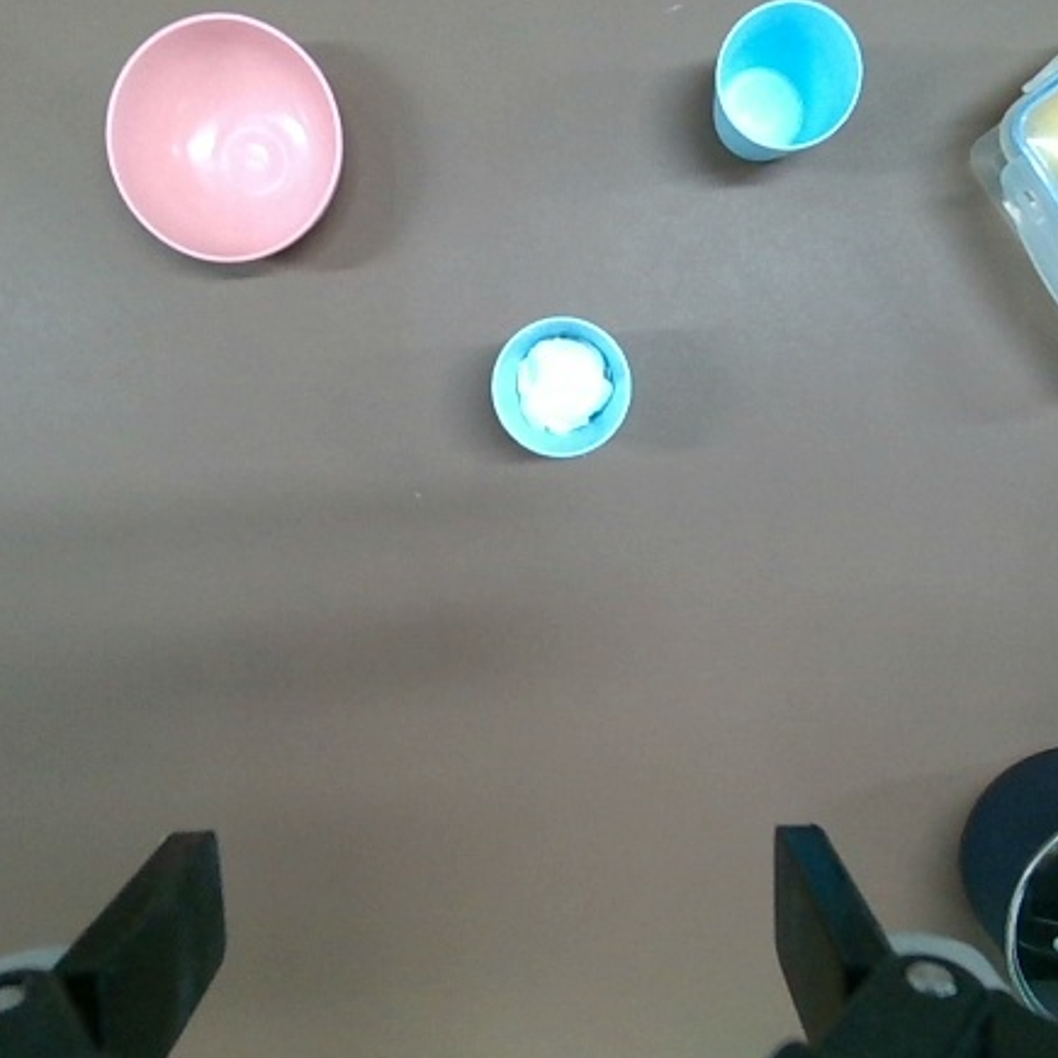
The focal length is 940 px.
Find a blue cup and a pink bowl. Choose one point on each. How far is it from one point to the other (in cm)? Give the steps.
Blue cup: at (791, 66), depth: about 54.4 cm
Pink bowl: at (224, 117), depth: about 56.0 cm
Offset in the image plane: about 33.6 cm
Depth offset = 56.0 - 54.4 = 1.6 cm
Distance = sqrt(offset in the image plane^2 + depth offset^2) = sqrt(33.6^2 + 1.6^2) = 33.6 cm
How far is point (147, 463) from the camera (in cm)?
60.9
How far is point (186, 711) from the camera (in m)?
0.633
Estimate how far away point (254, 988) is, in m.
0.663
